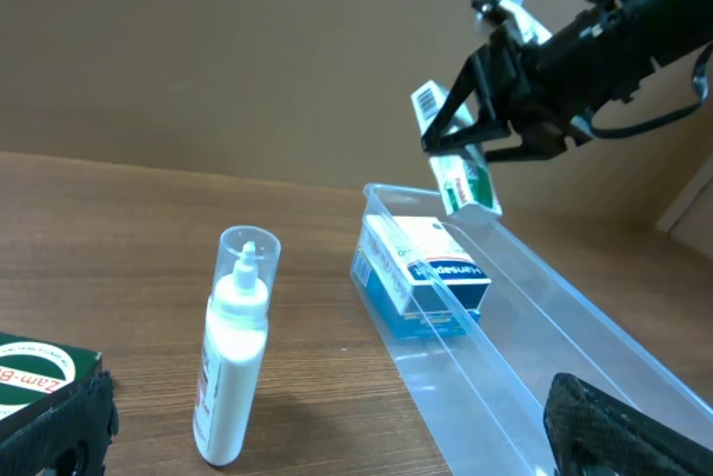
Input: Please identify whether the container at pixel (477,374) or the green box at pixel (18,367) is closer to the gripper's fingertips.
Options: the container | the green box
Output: the container
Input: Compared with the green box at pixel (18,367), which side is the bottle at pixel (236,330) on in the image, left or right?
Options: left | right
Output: right
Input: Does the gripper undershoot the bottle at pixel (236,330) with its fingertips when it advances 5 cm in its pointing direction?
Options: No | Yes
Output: Yes
